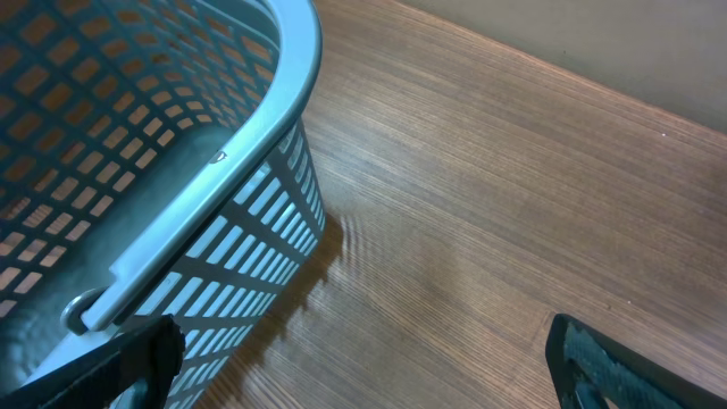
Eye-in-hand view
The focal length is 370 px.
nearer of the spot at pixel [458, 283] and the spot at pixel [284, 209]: the spot at pixel [284, 209]
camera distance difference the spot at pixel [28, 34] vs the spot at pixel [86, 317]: 16.1 centimeters
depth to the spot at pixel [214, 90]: 36.6 centimeters
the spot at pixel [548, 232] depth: 40.6 centimeters
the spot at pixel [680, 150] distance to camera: 42.0 centimeters
